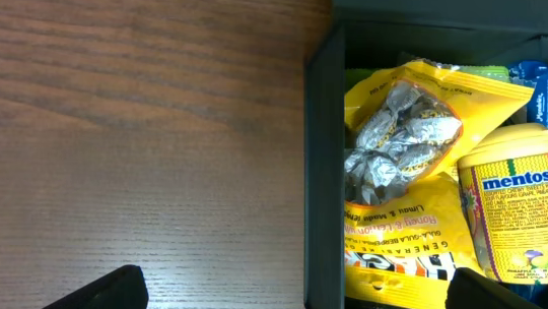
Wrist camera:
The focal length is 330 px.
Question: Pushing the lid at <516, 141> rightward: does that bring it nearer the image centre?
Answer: no

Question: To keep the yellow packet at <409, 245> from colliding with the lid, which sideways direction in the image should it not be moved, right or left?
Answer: right

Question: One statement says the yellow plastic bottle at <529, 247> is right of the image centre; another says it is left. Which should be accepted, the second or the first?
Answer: the first

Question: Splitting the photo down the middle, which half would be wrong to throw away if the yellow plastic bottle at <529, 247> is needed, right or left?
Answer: right

